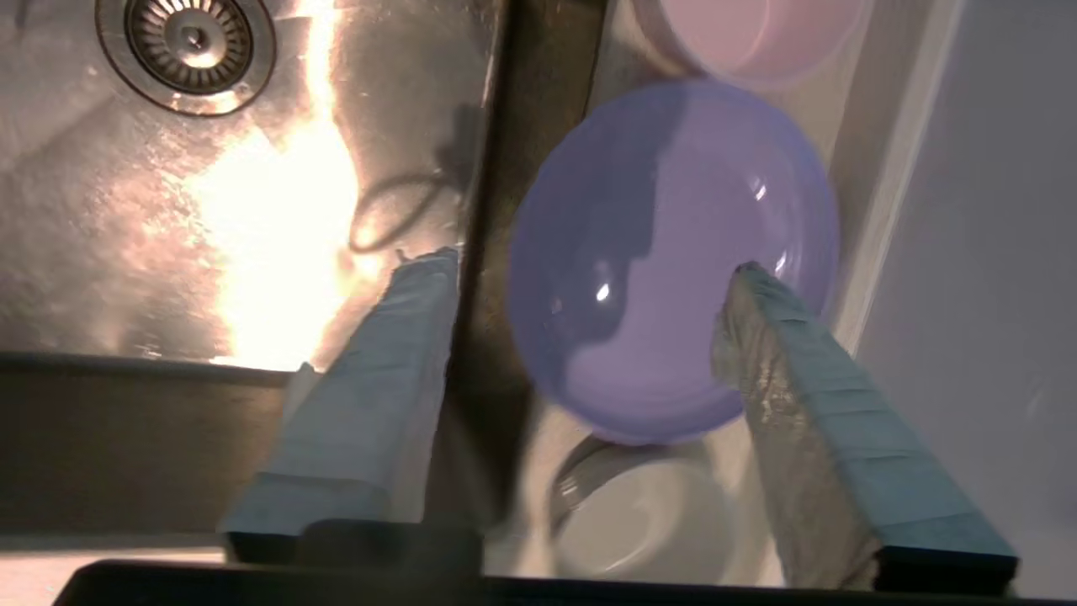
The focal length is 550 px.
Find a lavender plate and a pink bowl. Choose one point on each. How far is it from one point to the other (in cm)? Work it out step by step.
Lavender plate: at (674, 252), depth ≈ 32.9 cm
Pink bowl: at (749, 33), depth ≈ 31.2 cm
Offset across the image ≈ 13.0 cm
Depth offset = 32.9 − 31.2 = 1.7 cm
Total distance = √(offset across the image² + depth offset²) = √(13.0² + 1.7²) = 13.1 cm
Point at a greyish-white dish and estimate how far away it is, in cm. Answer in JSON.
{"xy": [639, 523], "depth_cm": 37.3}
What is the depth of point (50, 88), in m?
0.419
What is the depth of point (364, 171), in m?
0.498
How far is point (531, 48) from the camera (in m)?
0.409
